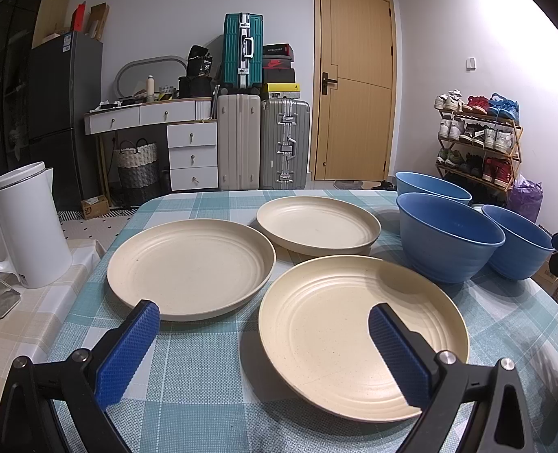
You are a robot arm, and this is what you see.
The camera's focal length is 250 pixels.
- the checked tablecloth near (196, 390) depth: 15 cm
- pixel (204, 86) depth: 151 cm
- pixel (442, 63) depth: 165 cm
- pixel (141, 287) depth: 25 cm
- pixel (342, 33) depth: 186 cm
